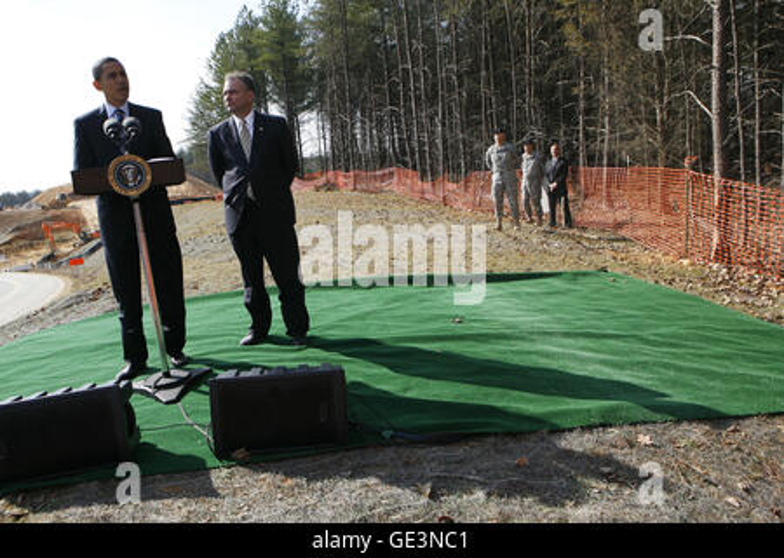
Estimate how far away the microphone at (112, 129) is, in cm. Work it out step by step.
Edges: (113, 117), (113, 140)
Physical size across the view ≈ 14.2 cm
Size in the image = 140 − 117 = 23 px
Focal length ≈ 550 px
Distance from the camera = focal length × physical size ÷ size in the image = 550 × 14.2 ÷ 23 = 339.6 cm
